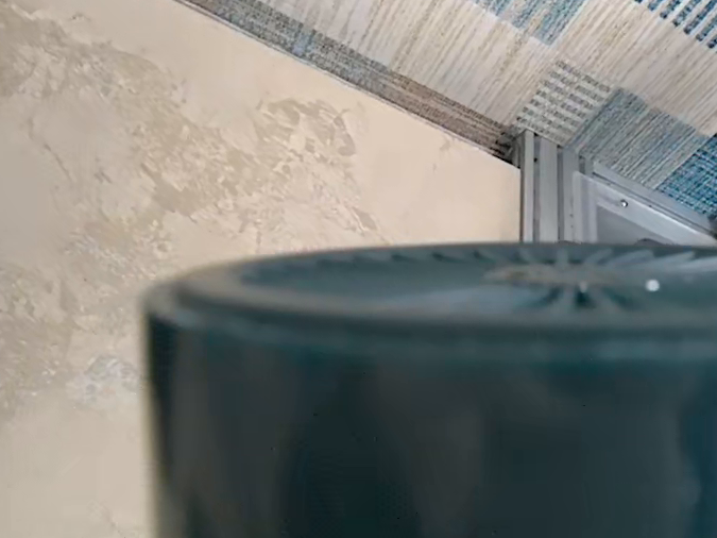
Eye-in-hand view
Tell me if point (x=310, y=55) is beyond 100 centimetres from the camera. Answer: no
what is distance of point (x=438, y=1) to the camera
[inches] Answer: 25.8 inches
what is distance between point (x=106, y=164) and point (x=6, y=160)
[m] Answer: 0.053 metres
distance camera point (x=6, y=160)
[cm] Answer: 53.3 centimetres
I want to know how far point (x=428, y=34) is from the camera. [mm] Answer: 684 millimetres
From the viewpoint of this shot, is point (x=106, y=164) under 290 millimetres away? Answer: no
